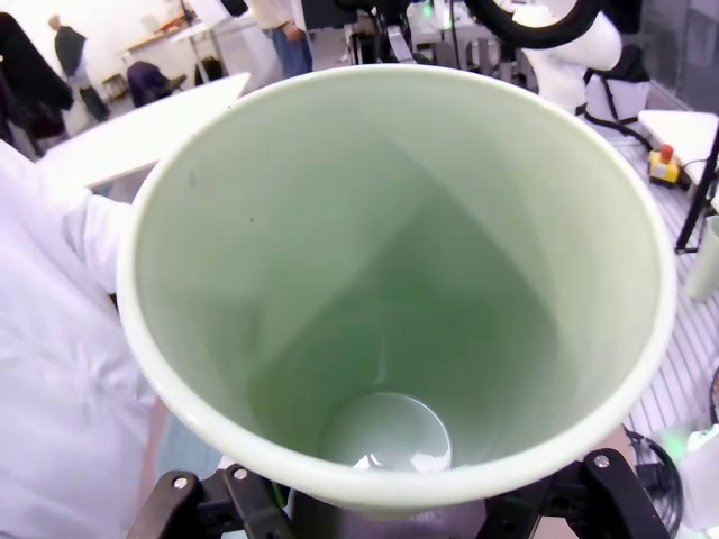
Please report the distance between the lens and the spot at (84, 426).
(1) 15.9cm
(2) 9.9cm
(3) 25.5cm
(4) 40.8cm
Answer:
(4) 40.8cm
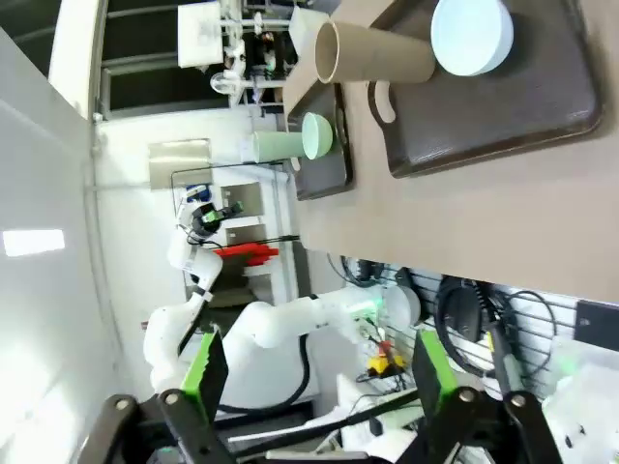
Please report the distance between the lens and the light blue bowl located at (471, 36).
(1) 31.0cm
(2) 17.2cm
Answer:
(1) 31.0cm
